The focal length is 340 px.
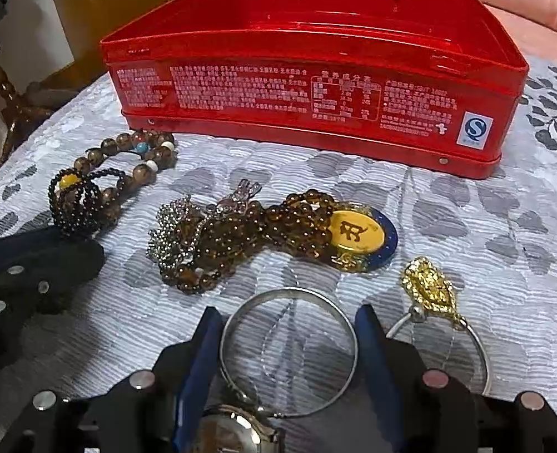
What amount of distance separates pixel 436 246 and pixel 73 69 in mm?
1994

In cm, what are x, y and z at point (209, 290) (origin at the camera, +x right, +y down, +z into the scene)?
(-2.8, 2.6, 13.6)

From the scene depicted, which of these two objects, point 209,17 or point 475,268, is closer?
point 475,268

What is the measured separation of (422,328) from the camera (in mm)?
117

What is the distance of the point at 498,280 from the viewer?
4.86 inches

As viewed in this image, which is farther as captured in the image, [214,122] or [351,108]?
[214,122]

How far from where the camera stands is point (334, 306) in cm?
12.7

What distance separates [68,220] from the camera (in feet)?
0.501

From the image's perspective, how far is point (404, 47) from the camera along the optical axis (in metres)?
0.125

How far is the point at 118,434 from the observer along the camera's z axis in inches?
2.21

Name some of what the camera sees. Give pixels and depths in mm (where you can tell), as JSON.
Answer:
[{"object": "black bead string", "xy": [83, 201]}, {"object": "gold pendant", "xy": [426, 290], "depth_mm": 120}, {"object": "silver bangle", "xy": [288, 357]}, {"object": "brown bead bracelet", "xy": [132, 152]}, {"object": "wristwatch", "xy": [226, 447], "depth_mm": 89}]

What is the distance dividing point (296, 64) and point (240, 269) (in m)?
0.098

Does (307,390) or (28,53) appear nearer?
(307,390)

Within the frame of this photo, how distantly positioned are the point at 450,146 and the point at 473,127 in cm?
1.6

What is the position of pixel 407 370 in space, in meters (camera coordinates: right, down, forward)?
(0.032, 0.036, 0.075)

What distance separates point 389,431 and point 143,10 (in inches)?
66.91

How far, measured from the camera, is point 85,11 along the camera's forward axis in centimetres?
108.2

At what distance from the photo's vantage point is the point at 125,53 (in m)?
0.170
